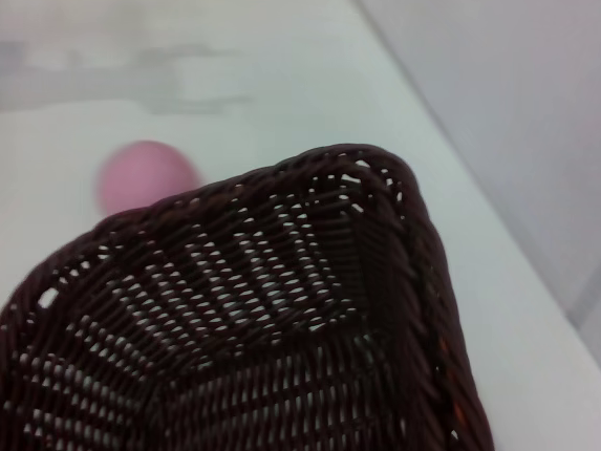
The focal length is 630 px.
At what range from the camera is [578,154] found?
381mm

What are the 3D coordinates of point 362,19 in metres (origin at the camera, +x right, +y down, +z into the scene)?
(0.064, -0.213, 0.662)

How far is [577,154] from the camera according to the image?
382 mm

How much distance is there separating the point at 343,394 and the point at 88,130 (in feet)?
1.018

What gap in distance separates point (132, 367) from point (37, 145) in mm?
226

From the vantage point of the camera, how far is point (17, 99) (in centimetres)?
54.9

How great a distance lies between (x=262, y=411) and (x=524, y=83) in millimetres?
268

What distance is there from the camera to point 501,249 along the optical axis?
46.2cm

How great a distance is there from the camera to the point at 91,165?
50.3cm

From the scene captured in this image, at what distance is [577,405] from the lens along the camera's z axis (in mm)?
384

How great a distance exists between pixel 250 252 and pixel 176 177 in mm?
80

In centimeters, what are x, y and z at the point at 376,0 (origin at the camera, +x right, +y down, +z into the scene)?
(7.4, -22.2, 63.3)

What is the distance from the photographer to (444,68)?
0.525 meters

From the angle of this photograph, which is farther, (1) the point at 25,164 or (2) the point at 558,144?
(1) the point at 25,164

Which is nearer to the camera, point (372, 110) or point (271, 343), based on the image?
point (271, 343)

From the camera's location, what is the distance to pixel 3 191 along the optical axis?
47.9 cm

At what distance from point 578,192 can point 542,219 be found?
0.143 ft

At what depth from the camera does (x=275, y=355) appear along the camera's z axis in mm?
399

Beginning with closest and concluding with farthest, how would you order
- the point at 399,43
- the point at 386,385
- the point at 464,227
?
1. the point at 386,385
2. the point at 464,227
3. the point at 399,43

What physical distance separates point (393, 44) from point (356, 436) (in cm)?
39.1

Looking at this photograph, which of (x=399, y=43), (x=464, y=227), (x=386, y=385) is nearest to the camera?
(x=386, y=385)

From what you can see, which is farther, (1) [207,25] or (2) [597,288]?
(1) [207,25]

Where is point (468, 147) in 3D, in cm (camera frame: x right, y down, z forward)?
(13.4, -6.2, 50.8)
